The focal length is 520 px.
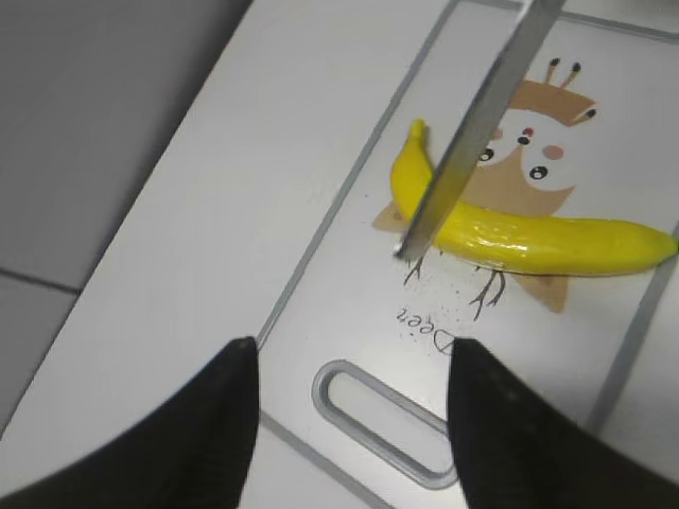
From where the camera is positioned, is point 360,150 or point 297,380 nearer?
point 297,380

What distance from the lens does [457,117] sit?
39.4cm

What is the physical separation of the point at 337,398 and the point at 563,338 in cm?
15.3

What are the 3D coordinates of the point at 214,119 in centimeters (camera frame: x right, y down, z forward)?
(-11.9, -11.2, 48.6)

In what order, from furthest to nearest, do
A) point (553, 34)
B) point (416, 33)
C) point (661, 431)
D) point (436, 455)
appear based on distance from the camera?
point (416, 33) > point (553, 34) > point (436, 455) > point (661, 431)

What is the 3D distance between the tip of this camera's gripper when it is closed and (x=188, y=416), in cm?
4.5

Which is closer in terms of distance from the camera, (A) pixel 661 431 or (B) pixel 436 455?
(A) pixel 661 431

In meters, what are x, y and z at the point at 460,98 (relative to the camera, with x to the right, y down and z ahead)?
(0.090, -0.108, 0.399)

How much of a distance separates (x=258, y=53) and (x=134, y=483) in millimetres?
475

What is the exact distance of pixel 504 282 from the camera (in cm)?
34.3

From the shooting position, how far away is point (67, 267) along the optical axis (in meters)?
0.462

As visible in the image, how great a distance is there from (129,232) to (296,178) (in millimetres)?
170

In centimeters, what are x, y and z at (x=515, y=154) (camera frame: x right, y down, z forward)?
(12.2, -6.0, 37.0)

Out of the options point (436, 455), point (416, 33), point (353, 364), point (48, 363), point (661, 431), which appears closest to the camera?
point (661, 431)

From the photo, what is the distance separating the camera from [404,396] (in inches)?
13.49

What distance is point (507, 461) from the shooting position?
0.269 ft

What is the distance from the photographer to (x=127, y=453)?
73mm

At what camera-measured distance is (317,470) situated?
1.160 feet

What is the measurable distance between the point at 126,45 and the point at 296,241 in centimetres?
22.1

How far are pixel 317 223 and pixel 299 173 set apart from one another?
0.050 metres

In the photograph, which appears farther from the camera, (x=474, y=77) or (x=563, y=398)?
(x=474, y=77)

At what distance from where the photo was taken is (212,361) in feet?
0.342

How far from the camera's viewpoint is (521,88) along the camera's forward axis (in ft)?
1.255

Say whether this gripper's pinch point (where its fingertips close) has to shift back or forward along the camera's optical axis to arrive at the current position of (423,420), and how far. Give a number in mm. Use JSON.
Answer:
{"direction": "forward", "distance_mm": 214}

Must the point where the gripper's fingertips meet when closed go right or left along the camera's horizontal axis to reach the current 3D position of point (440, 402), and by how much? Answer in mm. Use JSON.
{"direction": "right", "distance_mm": 60}

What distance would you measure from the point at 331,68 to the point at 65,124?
22.2cm

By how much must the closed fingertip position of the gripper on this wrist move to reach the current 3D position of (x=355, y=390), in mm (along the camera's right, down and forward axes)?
(7, 72, 240)
